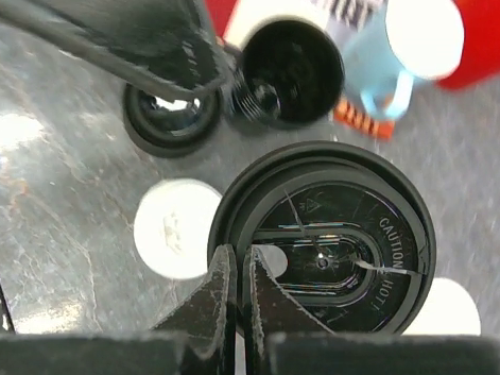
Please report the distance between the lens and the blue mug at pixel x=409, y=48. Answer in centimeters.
About 35.7 centimeters
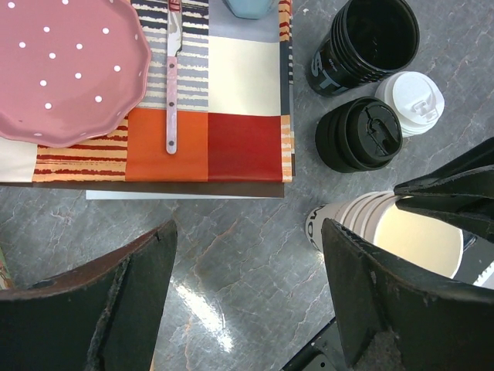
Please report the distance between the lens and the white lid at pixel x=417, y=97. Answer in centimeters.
About 40.9 centimeters
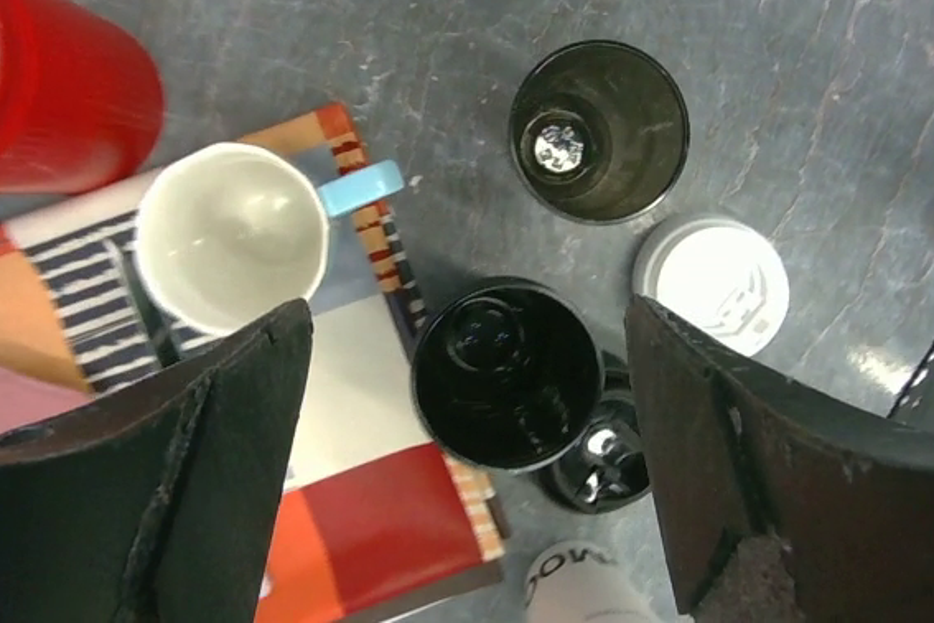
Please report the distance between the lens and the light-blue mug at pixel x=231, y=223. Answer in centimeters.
About 28.1 centimeters
